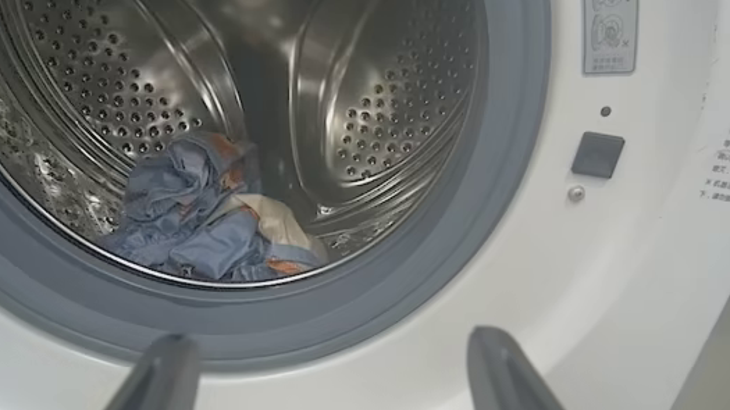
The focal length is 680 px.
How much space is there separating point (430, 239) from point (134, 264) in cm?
20.1

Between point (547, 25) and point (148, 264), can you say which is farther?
point (148, 264)

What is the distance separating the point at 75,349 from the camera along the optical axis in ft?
1.227

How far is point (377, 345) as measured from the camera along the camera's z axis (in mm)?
388

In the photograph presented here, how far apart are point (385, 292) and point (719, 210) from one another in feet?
0.565

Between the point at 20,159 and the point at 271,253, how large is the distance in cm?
17.8

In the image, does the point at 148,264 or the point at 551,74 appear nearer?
the point at 551,74

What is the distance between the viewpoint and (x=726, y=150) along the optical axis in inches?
12.84

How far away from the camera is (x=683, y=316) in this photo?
1.208 ft

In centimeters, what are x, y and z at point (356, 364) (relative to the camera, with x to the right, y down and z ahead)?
(-0.5, 9.3, 39.1)

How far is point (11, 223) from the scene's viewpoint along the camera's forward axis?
1.247ft

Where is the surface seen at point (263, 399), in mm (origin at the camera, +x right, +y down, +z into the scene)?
(-60, 115, 396)

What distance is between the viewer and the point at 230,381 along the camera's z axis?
0.390 m

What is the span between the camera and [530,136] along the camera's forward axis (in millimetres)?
334

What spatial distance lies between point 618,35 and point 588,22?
0.015 meters

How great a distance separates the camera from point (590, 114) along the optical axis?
1.092ft

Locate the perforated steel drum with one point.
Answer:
(88, 38)
